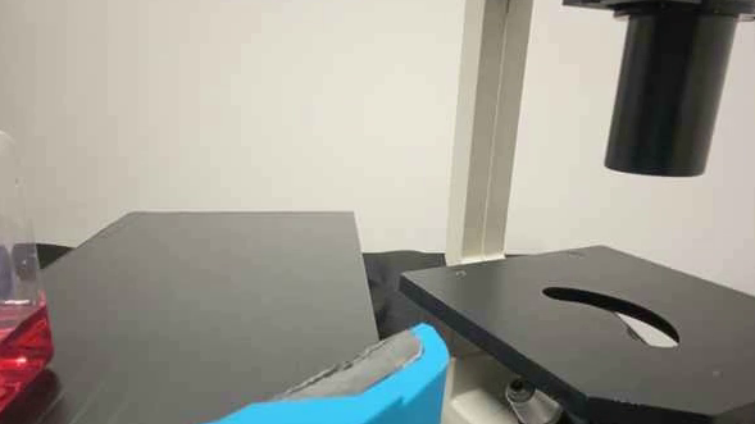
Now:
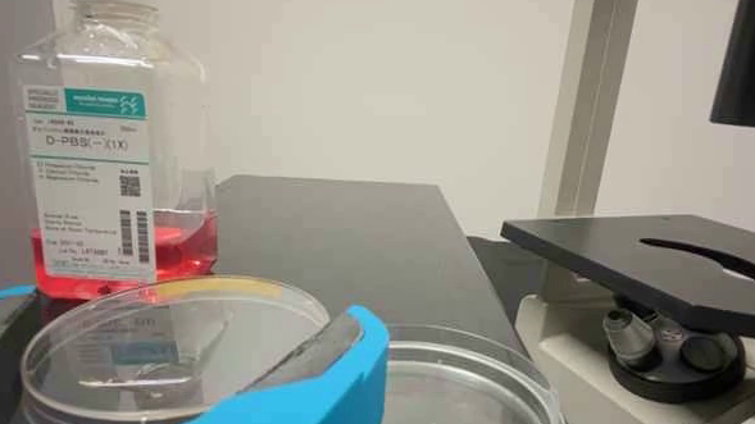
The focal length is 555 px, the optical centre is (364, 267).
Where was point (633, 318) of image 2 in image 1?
[535, 391]
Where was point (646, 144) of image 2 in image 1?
[570, 146]
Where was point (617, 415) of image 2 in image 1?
out of view
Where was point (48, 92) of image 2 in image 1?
out of view
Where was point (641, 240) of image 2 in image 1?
[545, 290]
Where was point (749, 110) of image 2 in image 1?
[642, 151]
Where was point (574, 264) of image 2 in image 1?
[469, 331]
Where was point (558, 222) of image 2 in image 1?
[462, 269]
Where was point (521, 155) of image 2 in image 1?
[447, 164]
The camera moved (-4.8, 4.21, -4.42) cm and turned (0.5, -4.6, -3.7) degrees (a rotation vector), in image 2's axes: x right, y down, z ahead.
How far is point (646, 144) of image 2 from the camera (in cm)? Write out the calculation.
Match in image 1: (570, 146)
Lens distortion: small
With the camera's turn undone = (570, 146) rotated by (-0.5, 4.6, 3.7) degrees = (630, 162)
Parallax in y = 162 - 144 = 18 px
Pixels from centre = 162 - 267 = -105 px
Depth = (focal length * move down - pixels from centre * move ahead) / parallax = (555 * 4.21 - (-105) * (-4.42)) / 18 = (2336.55 - 464.1) / 18 = 1872.45 / 18 = 104.0 cm
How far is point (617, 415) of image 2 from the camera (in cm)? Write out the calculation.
Match in image 1: out of view, so can't triangulate
Depth by eye: about 34.8 cm
